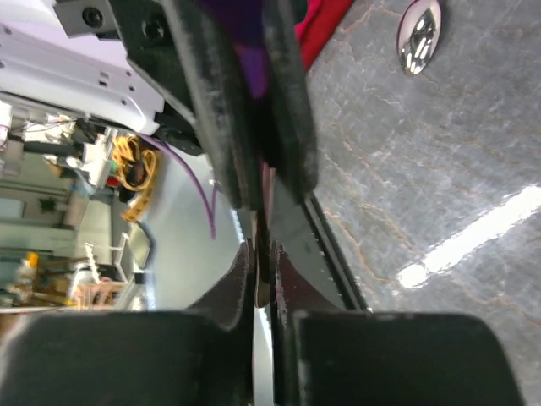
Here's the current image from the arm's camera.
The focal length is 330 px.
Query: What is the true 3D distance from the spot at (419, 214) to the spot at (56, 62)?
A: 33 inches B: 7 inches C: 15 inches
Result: C
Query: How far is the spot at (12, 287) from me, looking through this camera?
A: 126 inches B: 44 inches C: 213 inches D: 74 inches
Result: A
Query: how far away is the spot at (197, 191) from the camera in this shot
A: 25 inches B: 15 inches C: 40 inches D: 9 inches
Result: A
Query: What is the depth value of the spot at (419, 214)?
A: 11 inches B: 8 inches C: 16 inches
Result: A
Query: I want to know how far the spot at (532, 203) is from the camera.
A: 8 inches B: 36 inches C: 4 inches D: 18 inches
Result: A
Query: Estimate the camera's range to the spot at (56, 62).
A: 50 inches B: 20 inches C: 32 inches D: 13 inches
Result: D
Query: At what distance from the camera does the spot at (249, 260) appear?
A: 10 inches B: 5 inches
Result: B
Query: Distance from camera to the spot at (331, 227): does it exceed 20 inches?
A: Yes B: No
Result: B
